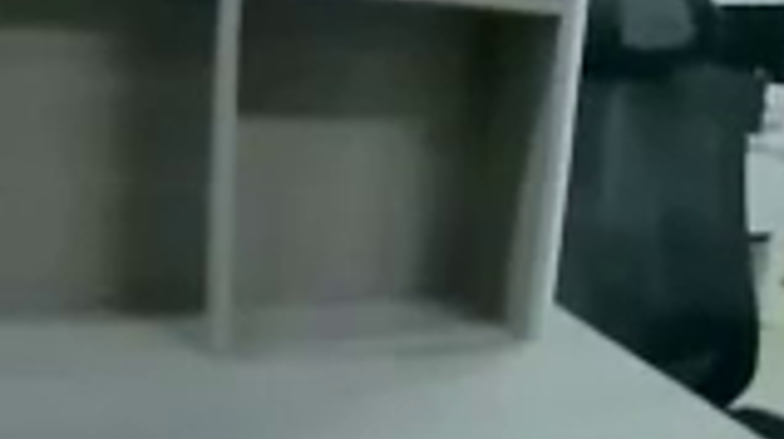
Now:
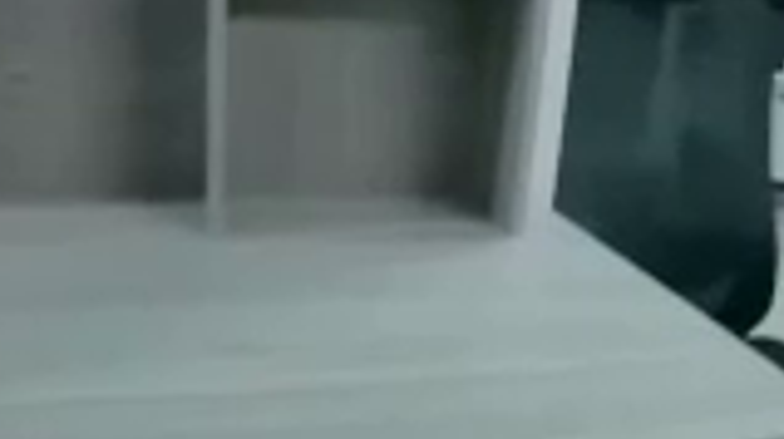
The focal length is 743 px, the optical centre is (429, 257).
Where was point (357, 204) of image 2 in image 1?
[361, 311]
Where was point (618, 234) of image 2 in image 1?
[617, 325]
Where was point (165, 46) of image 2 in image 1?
[156, 151]
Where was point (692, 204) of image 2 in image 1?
[676, 285]
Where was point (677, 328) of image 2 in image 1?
out of view
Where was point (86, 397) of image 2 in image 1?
out of view
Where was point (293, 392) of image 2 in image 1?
out of view
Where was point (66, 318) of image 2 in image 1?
out of view
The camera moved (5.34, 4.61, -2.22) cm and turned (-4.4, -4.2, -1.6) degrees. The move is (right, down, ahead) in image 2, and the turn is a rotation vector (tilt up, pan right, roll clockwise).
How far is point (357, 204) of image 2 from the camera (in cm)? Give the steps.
In image 1: (361, 311)
Lens distortion: small
Corrected for the turn = (361, 311) rotated by (4.4, 4.2, 1.6) degrees = (415, 253)
Disparity in x = 415 - 357 = 58 px
Pixels from centre = 415 - 429 = -14 px
Depth = (focal length * move right - pixels from centre * move ahead) / disparity = (743 * 5.34 - (-14) * (-2.22)) / 58 = (3967.62 - 31.08) / 58 = 3936.54 / 58 = 67.9 cm
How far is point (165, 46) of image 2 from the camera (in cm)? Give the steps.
In image 1: (156, 151)
Lens distortion: too large to triangulate
Depth by eye ≈ 62.2 cm
